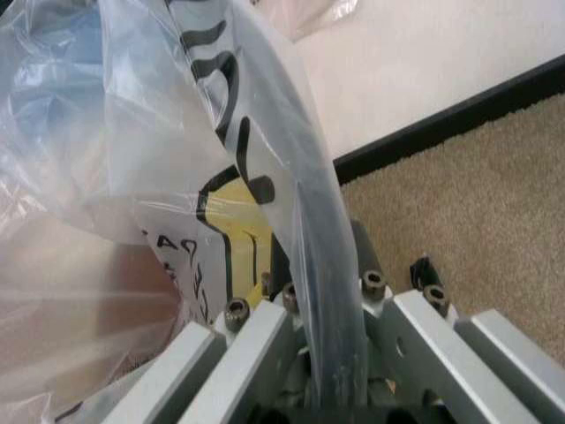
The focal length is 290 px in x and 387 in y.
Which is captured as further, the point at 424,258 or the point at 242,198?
the point at 424,258

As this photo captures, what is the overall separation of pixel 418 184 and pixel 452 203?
57 millimetres

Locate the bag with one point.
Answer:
[132, 159]

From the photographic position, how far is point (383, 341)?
87 millimetres

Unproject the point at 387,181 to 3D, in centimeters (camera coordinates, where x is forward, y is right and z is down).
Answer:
(49.6, 18.8, -4.3)

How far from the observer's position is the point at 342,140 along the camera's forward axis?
0.48 m

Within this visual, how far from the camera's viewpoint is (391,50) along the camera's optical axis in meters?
0.38

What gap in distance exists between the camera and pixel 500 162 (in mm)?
419

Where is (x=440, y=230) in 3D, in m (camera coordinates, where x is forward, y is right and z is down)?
(0.423, 0.241, 0.017)

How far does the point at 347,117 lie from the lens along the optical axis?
0.45 meters

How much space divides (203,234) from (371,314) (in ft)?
0.30

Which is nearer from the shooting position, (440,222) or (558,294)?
(558,294)

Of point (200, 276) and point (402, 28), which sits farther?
point (402, 28)

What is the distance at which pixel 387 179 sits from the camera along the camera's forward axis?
0.50 meters

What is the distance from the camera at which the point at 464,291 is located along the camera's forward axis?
37.7 cm

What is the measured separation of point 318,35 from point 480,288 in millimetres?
326

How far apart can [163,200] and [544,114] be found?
53.6cm

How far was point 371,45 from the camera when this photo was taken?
0.38 meters
